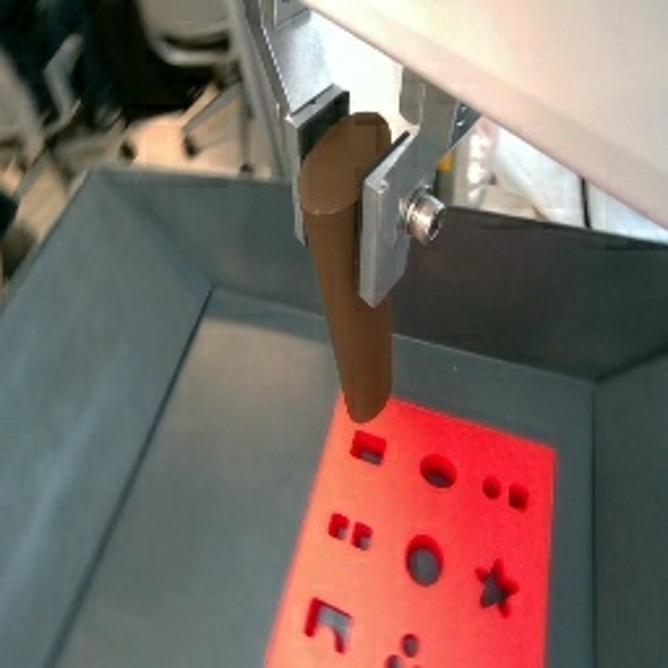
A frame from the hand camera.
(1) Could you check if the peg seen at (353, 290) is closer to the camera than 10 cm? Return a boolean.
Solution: false
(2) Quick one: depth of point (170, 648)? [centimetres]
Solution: About 44.0 cm from the camera.
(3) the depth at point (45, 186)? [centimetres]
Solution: Roughly 190.6 cm.
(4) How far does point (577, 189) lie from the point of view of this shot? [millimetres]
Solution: Depth: 465 mm.
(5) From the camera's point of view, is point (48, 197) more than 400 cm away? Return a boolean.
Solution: false
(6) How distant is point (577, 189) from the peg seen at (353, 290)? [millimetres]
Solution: About 443 mm apart.
